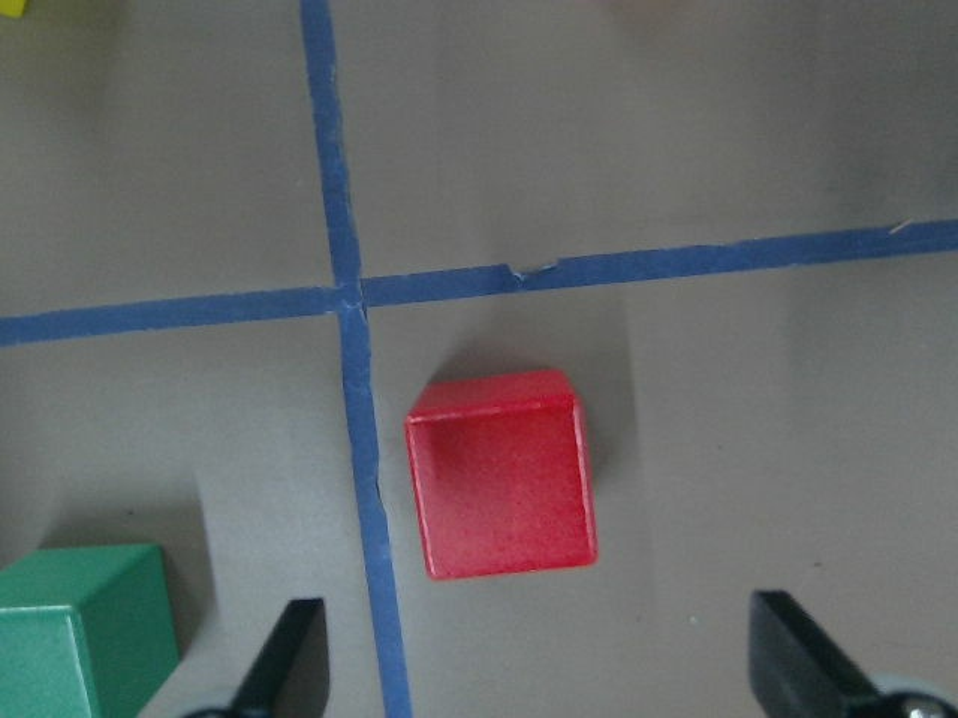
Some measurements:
1. Can you see if the green block at (x=87, y=642) is left of the fingertips? Yes or no?
Yes.
2. Exercise: find the lateral displacement from the fingertips to the red block at (x=497, y=442).
The side-to-side move that centers the gripper on the red block at (x=497, y=442) is 0.8 centimetres to the left.
3. How much farther forward along the tool axis is the green block at (x=87, y=642) than the fingertips?
Moving straight along its axis, the tool tip reaches the level of the green block at (x=87, y=642) after 4.2 centimetres.
4. Estimate the distance from the camera to the red block at (x=497, y=442).
Measured from the camera, the red block at (x=497, y=442) is 19.1 centimetres away.
